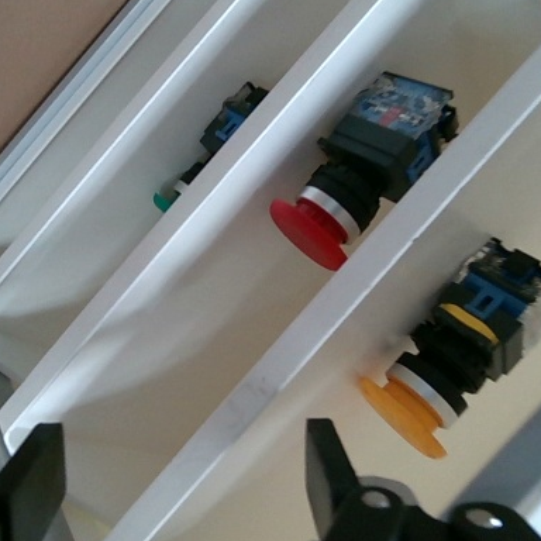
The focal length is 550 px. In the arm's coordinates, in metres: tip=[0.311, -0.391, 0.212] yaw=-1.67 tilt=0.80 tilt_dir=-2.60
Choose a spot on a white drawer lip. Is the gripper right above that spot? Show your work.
White drawer lip: pixel (261, 385)
Going straight down, the gripper lands at: (107, 313)
Error right in the picture ~ 0.026 m
Error up in the picture ~ 0.011 m (measured parallel to the ground, though from here the point appears below the landing spot)
Picture right, in the arm's axes = (cos(yaw), sin(yaw)) = (cos(-1.67), sin(-1.67)) = (-0.099, -0.995)
Picture up, in the arm's axes = (-sin(yaw), cos(yaw)) = (0.995, -0.099)
Move = error right * picture right + error up * picture up = 0.026 * (-0.099, -0.995) + 0.011 * (0.995, -0.099) = (0.008, -0.027) m
Goal = tip + move = (0.311, -0.391) + (0.008, -0.027) = (0.319, -0.418) m
Distance to move = sqrt(0.008**2 + (-0.027)**2) = 0.028 m
Lined up (within 0.02 m)? 0.028 >= 0.02, so no
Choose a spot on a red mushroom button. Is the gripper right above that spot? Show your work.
Red mushroom button: pixel (323, 223)
Going straight down, the gripper lands at: (107, 313)
Error right in the picture ~ 0.082 m
Error up in the picture ~ 0.023 m
Picture right, in the arm's axes = (cos(yaw), sin(yaw)) = (cos(-1.67), sin(-1.67)) = (-0.099, -0.995)
Picture up, in the arm's axes = (-sin(yaw), cos(yaw)) = (0.995, -0.099)
Move = error right * picture right + error up * picture up = 0.082 * (-0.099, -0.995) + 0.023 * (0.995, -0.099) = (0.015, -0.084) m
Goal = tip + move = (0.311, -0.391) + (0.015, -0.084) = (0.326, -0.475) m
Distance to move = sqrt(0.015**2 + (-0.084)**2) = 0.085 m
Lined up (within 0.02 m)? 0.085 >= 0.02, so no
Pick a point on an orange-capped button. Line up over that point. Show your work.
Orange-capped button: pixel (428, 393)
Going straight down, the gripper lands at: (107, 313)
Error right in the picture ~ 0.086 m
Error up in the picture ~ -0.017 m
Picture right, in the arm's axes = (cos(yaw), sin(yaw)) = (cos(-1.67), sin(-1.67)) = (-0.099, -0.995)
Picture up, in the arm's axes = (-sin(yaw), cos(yaw)) = (0.995, -0.099)
Move = error right * picture right + error up * picture up = 0.086 * (-0.099, -0.995) + (-0.017) * (0.995, -0.099) = (-0.025, -0.084) m
Goal = tip + move = (0.311, -0.391) + (-0.025, -0.084) = (0.286, -0.475) m
Distance to move = sqrt((-0.025)**2 + (-0.084)**2) = 0.088 m
Lined up to begin with (within 0.02 m)? 0.088 >= 0.02, so no
